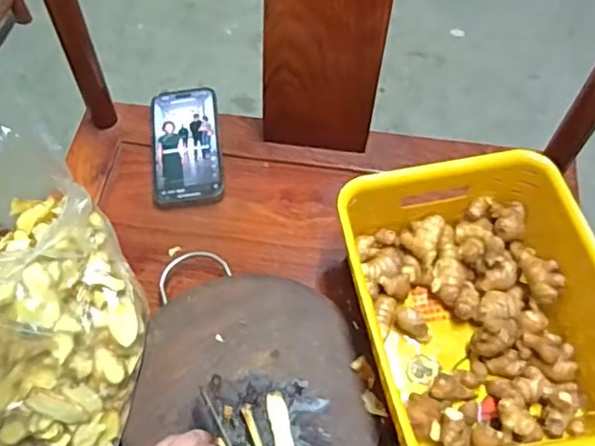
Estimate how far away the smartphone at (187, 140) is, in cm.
68.5
